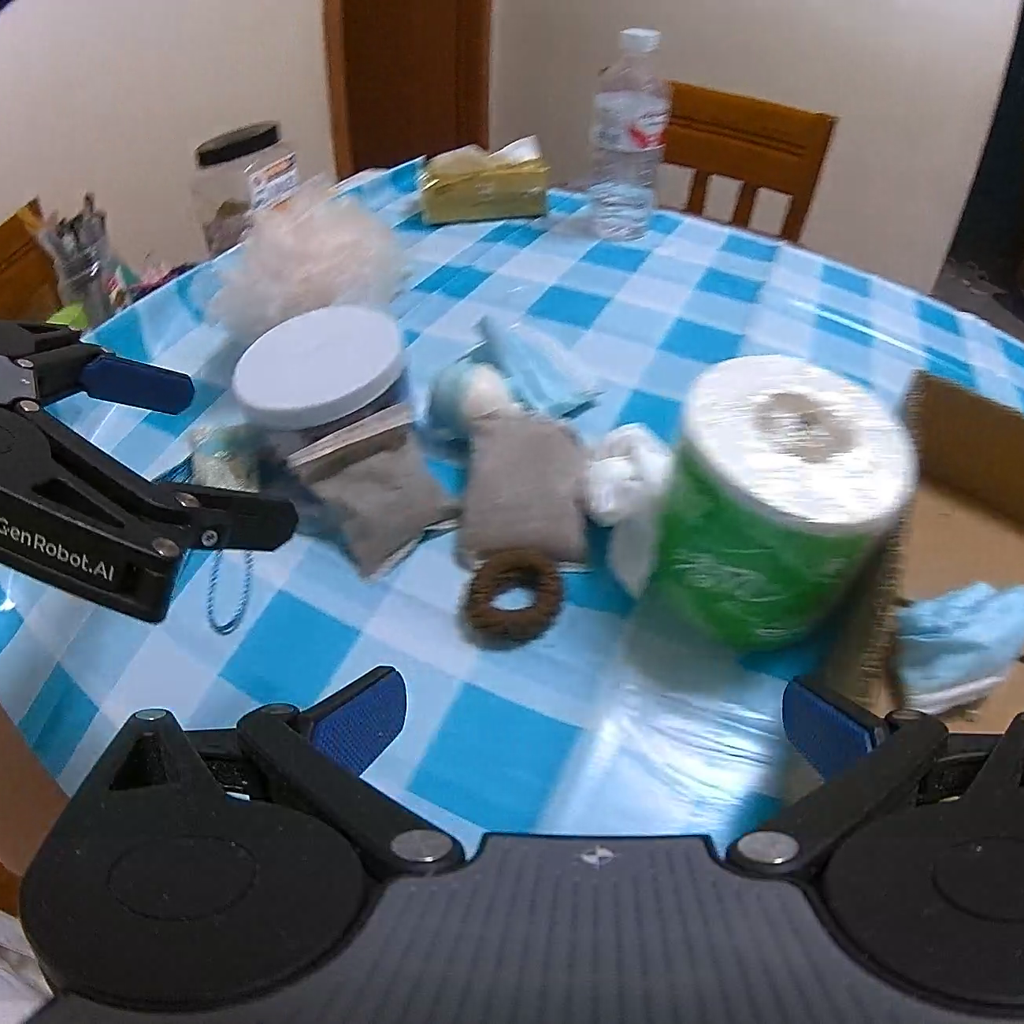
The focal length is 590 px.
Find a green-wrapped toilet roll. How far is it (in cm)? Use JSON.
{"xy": [782, 497], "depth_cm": 19.4}
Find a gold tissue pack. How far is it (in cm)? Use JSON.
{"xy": [483, 185], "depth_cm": 51.2}
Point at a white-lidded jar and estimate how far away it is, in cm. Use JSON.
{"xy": [317, 371], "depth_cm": 26.4}
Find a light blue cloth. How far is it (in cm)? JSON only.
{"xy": [538, 371], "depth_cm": 34.3}
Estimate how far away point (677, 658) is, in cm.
26.1
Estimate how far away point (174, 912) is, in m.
0.039
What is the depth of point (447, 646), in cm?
25.6
